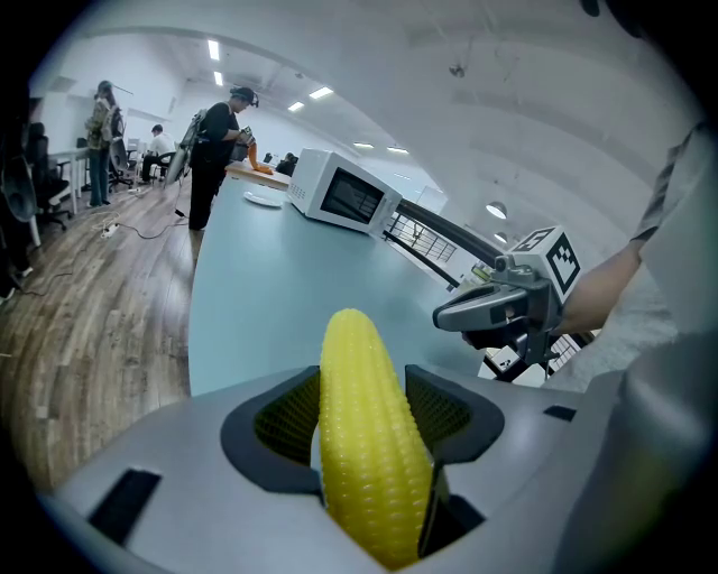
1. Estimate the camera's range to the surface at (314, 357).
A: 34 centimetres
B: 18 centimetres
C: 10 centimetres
B
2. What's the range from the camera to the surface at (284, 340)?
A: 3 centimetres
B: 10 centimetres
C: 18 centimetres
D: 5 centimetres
C
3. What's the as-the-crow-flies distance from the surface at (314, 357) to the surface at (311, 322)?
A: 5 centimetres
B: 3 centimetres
A
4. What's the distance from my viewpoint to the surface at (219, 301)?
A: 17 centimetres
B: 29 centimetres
A
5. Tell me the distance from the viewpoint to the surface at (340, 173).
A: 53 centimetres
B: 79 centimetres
A
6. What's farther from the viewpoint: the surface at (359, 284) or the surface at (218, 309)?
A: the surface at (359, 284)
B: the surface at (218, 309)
A
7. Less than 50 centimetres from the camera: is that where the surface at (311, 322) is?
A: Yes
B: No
A
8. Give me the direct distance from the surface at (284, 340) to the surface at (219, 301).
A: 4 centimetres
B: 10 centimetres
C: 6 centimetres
B
